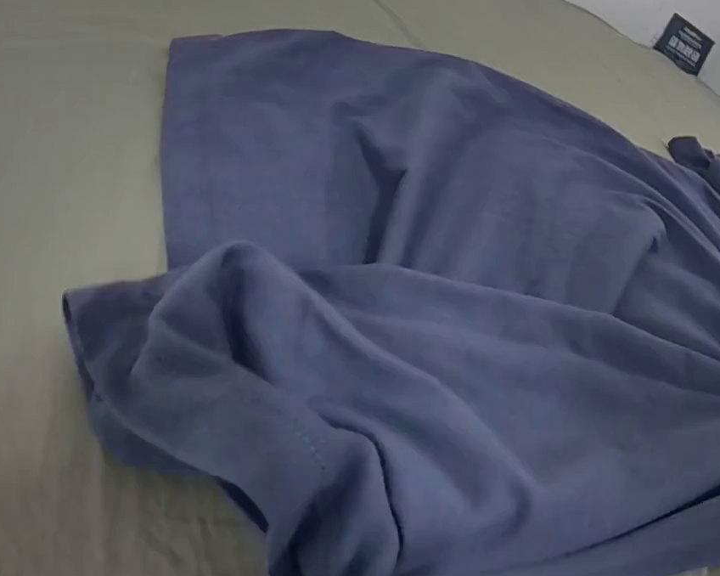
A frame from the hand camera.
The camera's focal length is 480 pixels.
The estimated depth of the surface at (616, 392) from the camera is 0.173 m.
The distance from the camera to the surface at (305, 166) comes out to 0.214 m.
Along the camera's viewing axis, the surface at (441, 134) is 0.248 m out.
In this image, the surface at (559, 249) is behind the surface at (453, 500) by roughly 0.107 m.
